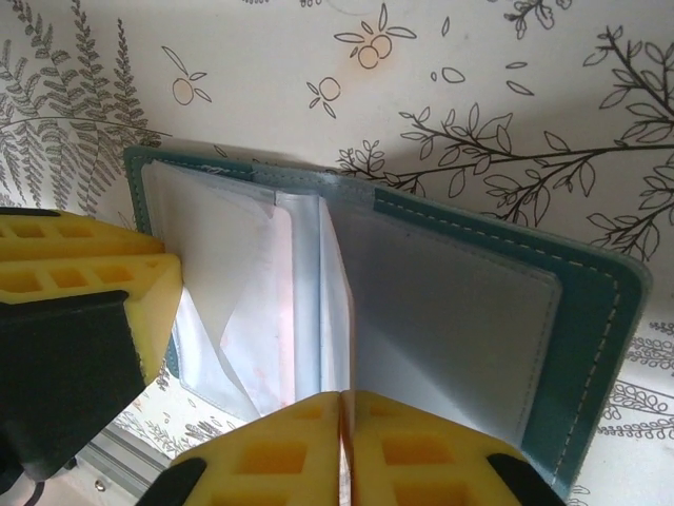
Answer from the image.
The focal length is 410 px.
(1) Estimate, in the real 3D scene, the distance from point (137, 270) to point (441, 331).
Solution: 92 mm
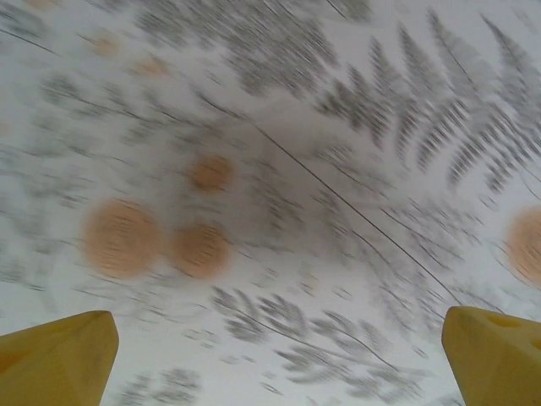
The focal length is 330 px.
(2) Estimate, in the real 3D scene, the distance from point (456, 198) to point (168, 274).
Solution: 152 mm
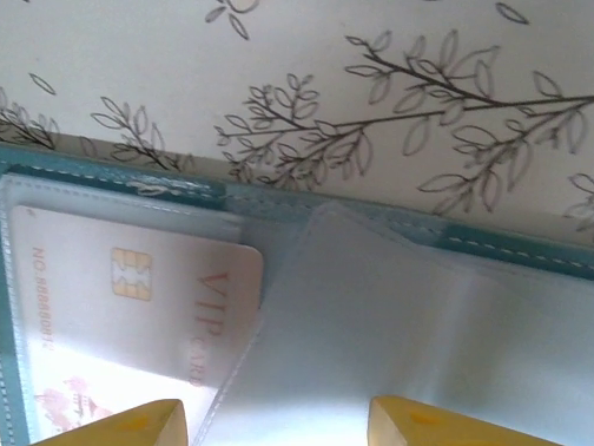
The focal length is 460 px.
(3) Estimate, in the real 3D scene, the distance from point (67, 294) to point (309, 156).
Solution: 65 mm
